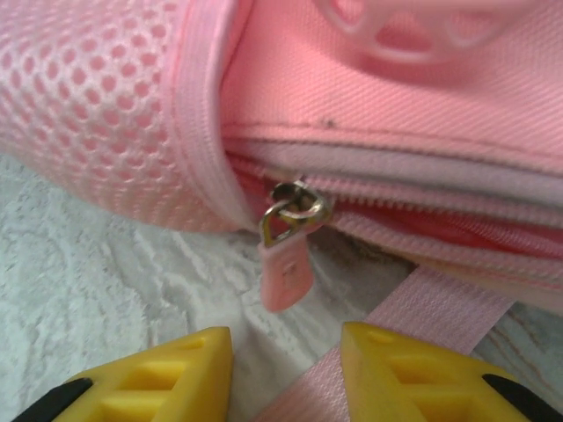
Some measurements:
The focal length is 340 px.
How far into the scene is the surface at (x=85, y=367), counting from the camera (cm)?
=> Approximately 9.6 centimetres.
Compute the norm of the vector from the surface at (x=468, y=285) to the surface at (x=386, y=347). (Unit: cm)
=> Around 5.0 centimetres, point to point.
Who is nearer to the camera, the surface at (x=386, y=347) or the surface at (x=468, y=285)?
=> The closer one is the surface at (x=386, y=347).
